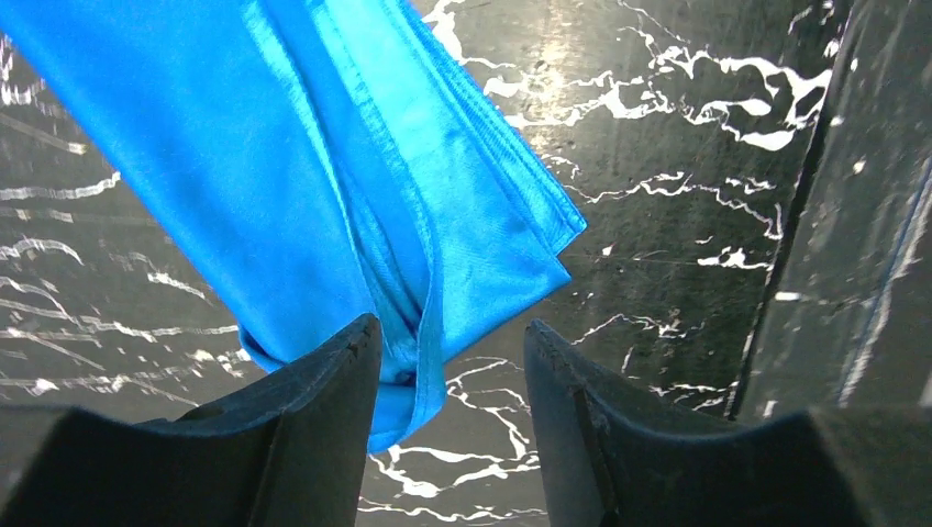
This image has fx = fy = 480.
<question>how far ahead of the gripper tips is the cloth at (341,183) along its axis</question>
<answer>0.088 metres.</answer>
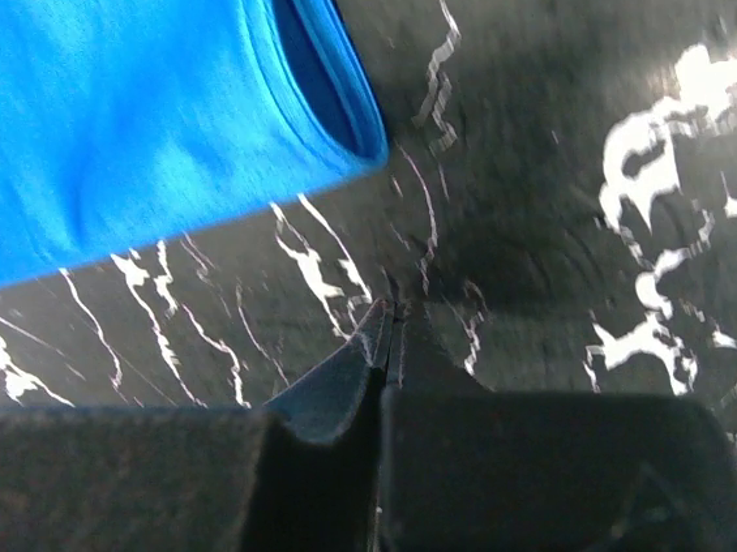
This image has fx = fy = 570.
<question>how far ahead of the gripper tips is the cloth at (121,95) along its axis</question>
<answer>0.035 metres.</answer>
